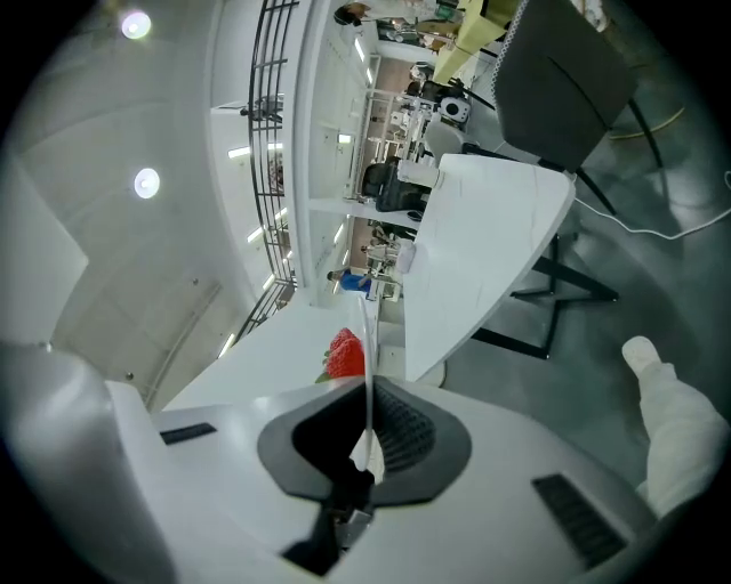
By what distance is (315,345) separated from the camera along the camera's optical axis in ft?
7.098

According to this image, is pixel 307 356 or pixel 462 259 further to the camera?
pixel 307 356

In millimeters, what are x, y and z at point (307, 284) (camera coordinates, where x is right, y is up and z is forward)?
(-1806, 238, 4929)

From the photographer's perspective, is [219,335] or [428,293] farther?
[219,335]

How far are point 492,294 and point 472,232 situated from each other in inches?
7.19

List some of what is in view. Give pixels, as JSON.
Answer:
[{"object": "strawberry", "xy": [346, 354]}]

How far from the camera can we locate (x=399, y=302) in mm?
2305

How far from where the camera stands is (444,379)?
157.7 cm

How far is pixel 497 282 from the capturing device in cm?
26.5

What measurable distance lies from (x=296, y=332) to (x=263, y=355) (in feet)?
1.746

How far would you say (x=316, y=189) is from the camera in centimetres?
339.5

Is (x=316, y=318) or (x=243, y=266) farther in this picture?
(x=243, y=266)

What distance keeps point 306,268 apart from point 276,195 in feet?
6.445

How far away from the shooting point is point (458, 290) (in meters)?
0.402

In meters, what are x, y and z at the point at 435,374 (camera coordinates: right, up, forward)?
(0.665, -0.819, 1.561)

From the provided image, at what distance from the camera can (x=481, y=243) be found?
12.98 inches

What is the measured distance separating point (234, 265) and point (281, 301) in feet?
7.109

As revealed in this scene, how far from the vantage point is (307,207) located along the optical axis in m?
3.239
